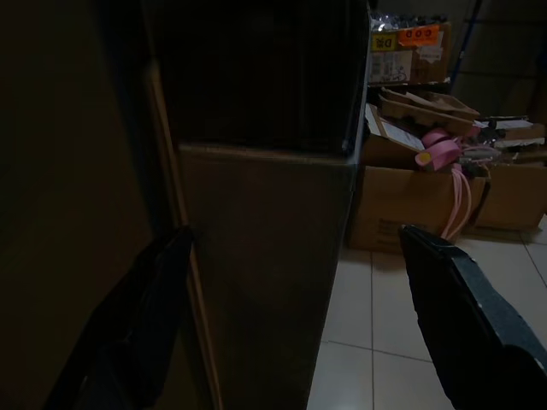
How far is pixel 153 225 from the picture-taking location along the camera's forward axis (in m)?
0.12

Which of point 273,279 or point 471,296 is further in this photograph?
point 273,279

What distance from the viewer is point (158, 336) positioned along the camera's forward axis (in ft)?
0.25

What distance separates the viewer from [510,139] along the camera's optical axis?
1108 millimetres

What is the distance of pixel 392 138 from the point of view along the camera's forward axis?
996mm

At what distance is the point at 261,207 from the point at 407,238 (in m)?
0.04

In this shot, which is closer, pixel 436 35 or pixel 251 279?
pixel 251 279

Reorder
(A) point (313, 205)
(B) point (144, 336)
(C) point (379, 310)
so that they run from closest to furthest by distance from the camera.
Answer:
1. (B) point (144, 336)
2. (A) point (313, 205)
3. (C) point (379, 310)

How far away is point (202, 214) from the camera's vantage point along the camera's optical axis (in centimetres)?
10.5

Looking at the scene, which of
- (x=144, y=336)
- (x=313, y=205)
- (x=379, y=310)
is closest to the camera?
(x=144, y=336)

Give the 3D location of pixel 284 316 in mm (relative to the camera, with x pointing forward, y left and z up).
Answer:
(130, -4, -42)

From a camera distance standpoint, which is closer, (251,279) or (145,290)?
(145,290)

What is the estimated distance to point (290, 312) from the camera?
0.13 meters

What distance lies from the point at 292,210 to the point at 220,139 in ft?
0.09

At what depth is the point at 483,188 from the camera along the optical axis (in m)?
1.00

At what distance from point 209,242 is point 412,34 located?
118.0cm

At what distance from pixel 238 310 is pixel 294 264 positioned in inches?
1.45

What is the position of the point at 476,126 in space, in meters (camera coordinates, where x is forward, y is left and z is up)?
(1.038, -0.622, 0.243)

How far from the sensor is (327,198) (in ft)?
0.31

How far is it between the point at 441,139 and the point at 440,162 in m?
0.09

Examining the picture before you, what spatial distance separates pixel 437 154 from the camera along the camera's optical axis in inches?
38.04

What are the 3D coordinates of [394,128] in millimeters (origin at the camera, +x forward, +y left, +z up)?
(1037, -368, 236)
